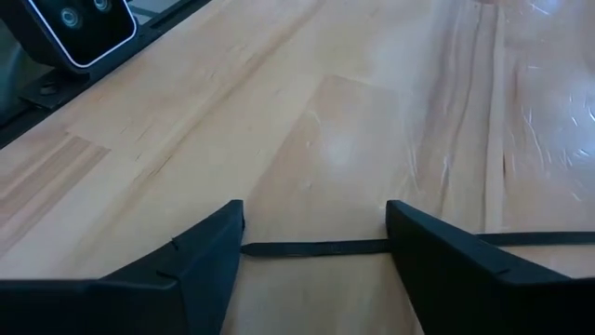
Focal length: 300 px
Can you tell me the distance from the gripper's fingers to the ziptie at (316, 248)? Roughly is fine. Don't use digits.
Thirteen millimetres.

